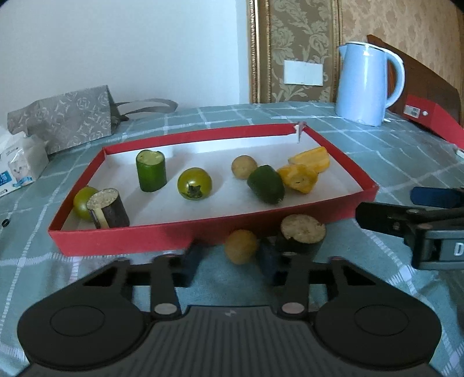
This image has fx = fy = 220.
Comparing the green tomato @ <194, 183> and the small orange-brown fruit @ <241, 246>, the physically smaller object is the small orange-brown fruit.
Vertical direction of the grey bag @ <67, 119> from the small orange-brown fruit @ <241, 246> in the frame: up
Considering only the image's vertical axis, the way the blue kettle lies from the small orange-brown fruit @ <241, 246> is up.
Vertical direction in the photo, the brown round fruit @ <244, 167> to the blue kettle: up.
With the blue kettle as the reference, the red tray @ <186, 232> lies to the left in the picture.
